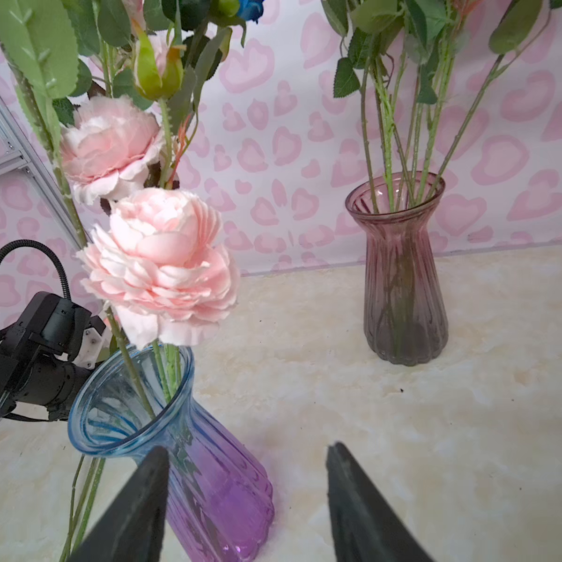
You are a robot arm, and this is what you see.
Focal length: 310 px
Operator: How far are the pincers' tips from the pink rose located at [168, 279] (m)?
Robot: 0.070 meters.
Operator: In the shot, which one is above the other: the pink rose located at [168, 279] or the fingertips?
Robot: The pink rose located at [168, 279].
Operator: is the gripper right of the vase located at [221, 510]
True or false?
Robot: True.
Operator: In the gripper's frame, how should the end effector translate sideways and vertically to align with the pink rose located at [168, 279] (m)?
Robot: Left 0.030 meters; up 0.029 meters.
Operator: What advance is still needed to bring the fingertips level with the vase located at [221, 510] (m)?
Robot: 0.102 meters.
